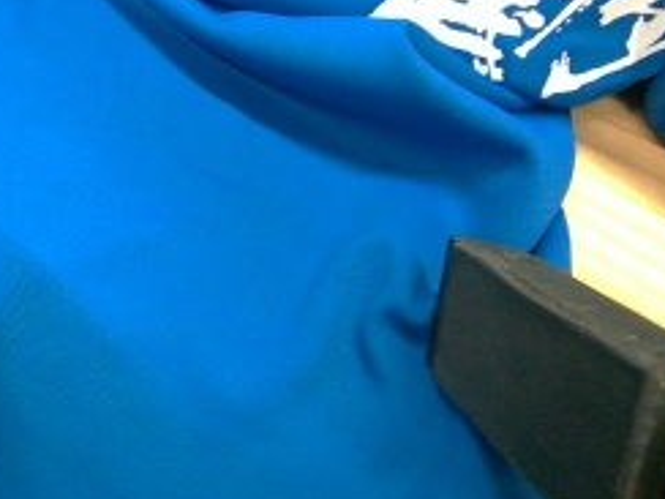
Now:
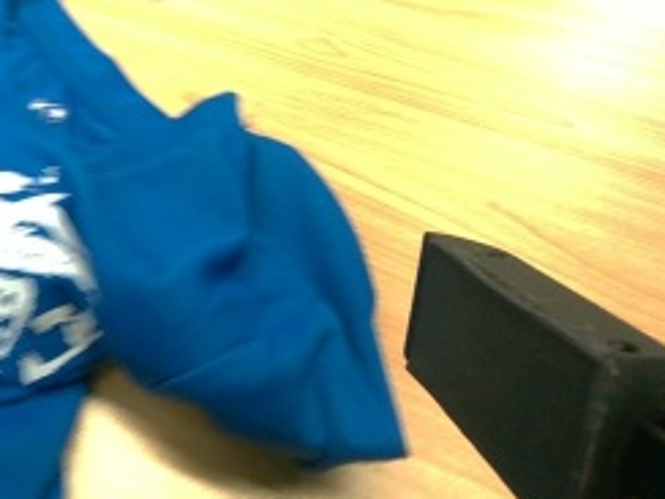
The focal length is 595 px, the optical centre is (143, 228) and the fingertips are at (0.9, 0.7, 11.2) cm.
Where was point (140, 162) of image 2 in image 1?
out of view
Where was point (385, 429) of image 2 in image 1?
out of view
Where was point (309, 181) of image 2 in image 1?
out of view
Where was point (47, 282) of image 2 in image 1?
out of view
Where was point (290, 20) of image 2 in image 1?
out of view
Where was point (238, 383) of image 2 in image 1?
out of view
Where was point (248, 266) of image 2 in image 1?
out of view
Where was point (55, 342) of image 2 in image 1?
[613, 43]
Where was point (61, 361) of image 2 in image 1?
[592, 75]
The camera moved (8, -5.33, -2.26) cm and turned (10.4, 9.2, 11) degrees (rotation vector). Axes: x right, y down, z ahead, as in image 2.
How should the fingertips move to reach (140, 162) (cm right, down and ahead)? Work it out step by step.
Match in image 1: out of view, so can't triangulate
Depth ~ 16.4 cm
Right of the camera = (x - centre x) * depth / focal length = (140 - 143) * 16.4 / 595 = -0.1 cm
Down from the camera = (y - centre y) * depth / focal length = (162 - 228) * 16.4 / 595 = -1.8 cm
From the fingertips = (right, down, depth) - fingertips = (-0.1, -1.8, 16.4) - (0.9, 0.7, 11.2) = (-1.0, -2.5, 5.2) cm
Would the fingertips close on that exact spot? no
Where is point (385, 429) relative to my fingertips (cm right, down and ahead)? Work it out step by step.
Match in image 1: out of view, so can't triangulate
Depth ~ 13.1 cm
Right of the camera = (x - centre x) * depth / focal length = (385 - 143) * 13.1 / 595 = 5.3 cm
Down from the camera = (y - centre y) * depth / focal length = (429 - 228) * 13.1 / 595 = 4.4 cm
From the fingertips = (right, down, depth) - fingertips = (5.3, 4.4, 13.1) - (0.9, 0.7, 11.2) = (4.4, 3.7, 1.9) cm
Would the fingertips close on that exact spot? no
